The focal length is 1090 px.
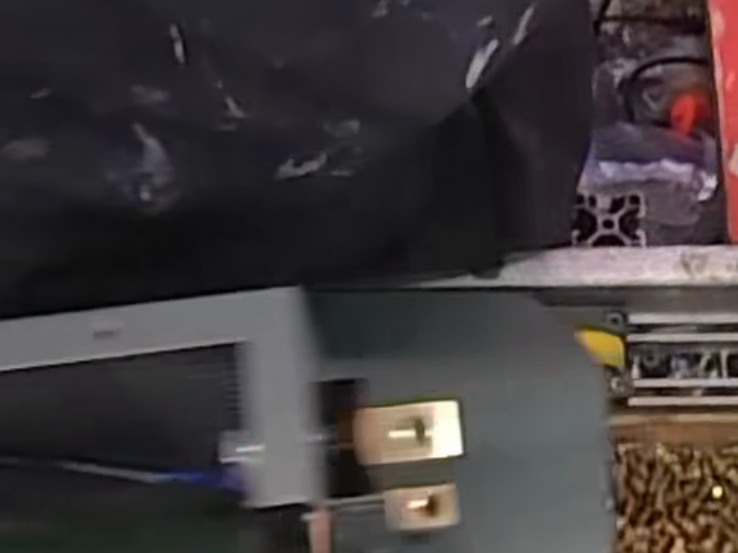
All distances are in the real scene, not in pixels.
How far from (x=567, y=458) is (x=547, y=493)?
0.02 meters

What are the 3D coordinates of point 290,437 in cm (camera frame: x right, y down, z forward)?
(-2.1, 4.4, 30.0)

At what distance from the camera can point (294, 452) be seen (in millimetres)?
298

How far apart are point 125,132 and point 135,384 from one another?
0.13 meters

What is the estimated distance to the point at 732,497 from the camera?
1.912ft

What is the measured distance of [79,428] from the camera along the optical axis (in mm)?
432

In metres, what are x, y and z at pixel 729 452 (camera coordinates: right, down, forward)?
(0.202, 0.098, 0.587)

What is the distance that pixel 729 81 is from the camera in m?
0.62

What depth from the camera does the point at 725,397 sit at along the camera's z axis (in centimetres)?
59.0

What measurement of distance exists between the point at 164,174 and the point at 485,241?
0.22m

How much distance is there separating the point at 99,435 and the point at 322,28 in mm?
271

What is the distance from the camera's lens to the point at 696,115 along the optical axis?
3.225 feet

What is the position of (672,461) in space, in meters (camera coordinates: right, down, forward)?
(0.170, 0.103, 0.589)

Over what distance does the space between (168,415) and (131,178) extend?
0.473 ft

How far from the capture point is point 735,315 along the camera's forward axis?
609mm

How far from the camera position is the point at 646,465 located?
590 millimetres

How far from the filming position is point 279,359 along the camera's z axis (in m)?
0.31
